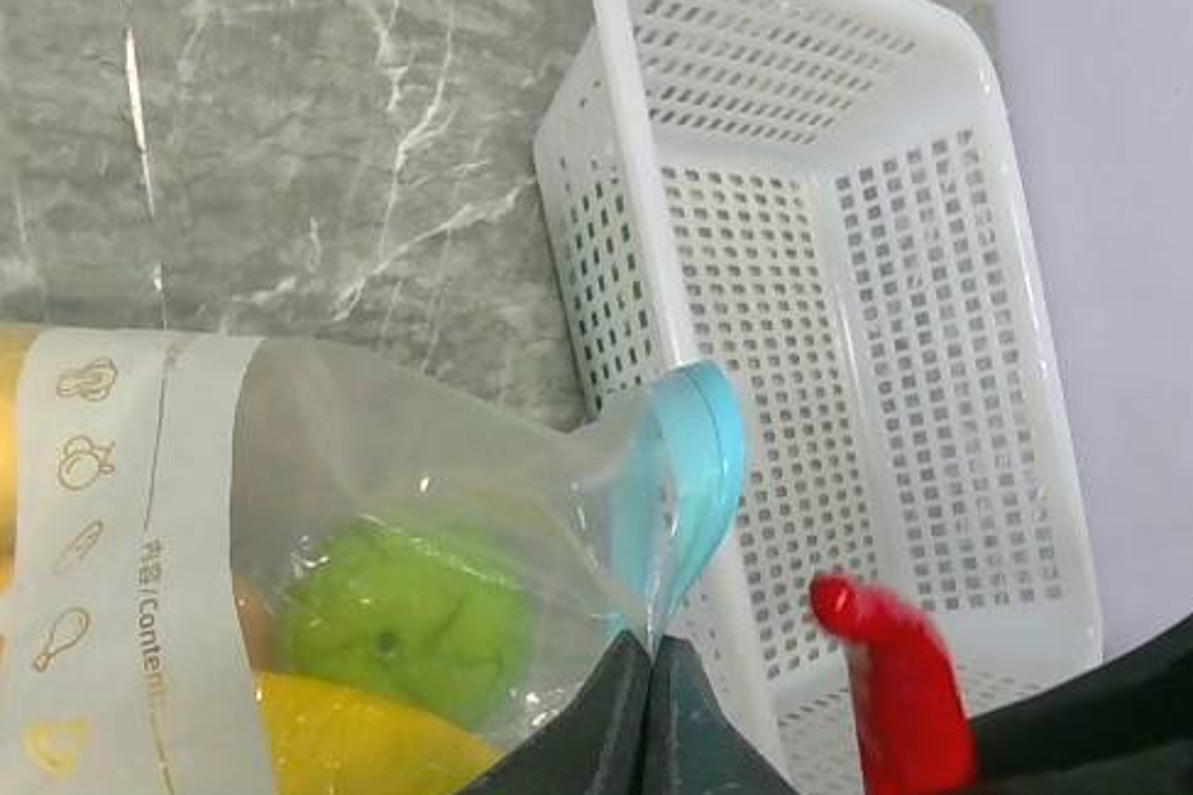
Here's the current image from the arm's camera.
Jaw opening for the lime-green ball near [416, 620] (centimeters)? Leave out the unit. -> 5.8
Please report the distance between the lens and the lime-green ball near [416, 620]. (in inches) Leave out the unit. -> 9.4
